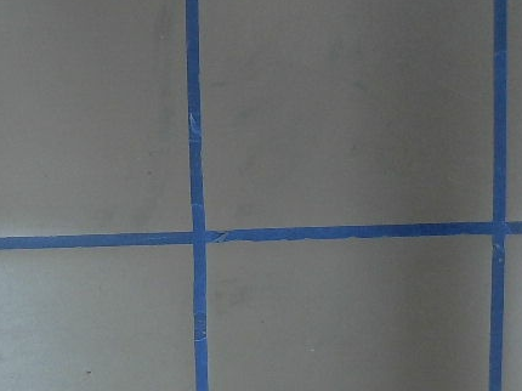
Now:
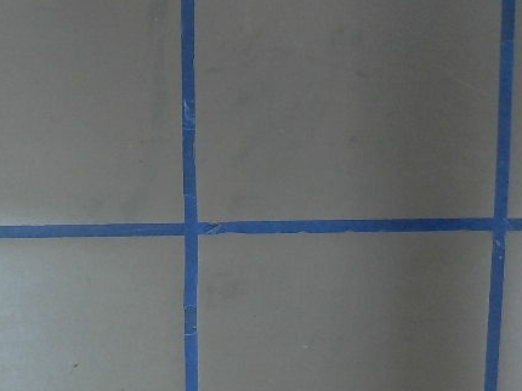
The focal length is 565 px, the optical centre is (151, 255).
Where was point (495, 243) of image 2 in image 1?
[495, 246]
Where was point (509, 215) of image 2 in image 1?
[507, 219]
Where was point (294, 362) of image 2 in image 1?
[302, 366]
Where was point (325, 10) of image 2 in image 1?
[325, 25]
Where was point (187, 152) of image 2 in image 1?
[194, 163]
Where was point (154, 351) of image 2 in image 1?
[165, 357]
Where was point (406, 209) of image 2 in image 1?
[407, 215]
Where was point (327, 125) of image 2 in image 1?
[328, 135]
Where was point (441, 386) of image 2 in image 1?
[446, 387]
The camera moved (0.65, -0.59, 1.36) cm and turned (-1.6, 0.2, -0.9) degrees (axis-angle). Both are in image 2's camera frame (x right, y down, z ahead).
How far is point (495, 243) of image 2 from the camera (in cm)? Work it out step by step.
Same point in image 1: (495, 246)
Lens distortion: small
Corrected for the turn = (495, 246) rotated by (1.6, -0.2, 0.9) degrees = (493, 236)
Disparity in y = 236 - 243 = -7 px, too small to triangulate
Depth ≈ 43.6 cm
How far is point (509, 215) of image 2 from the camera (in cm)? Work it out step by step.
Same point in image 1: (507, 219)
Lens distortion: small
Corrected for the turn = (507, 219) rotated by (1.6, -0.2, 0.9) degrees = (506, 209)
Disparity in y = 209 - 215 = -6 px, too small to triangulate
Depth ≈ 43.3 cm
